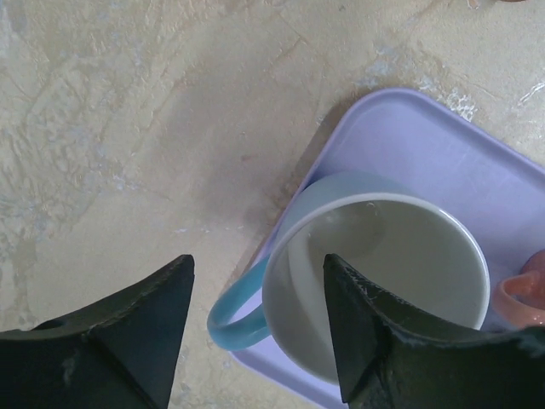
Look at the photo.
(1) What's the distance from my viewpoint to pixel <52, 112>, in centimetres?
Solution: 23 cm.
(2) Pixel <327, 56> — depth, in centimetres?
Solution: 20 cm.
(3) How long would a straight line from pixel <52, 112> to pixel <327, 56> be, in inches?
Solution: 7 in.
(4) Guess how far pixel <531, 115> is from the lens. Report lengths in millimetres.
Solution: 199 mm.
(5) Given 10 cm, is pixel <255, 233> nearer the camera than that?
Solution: No.
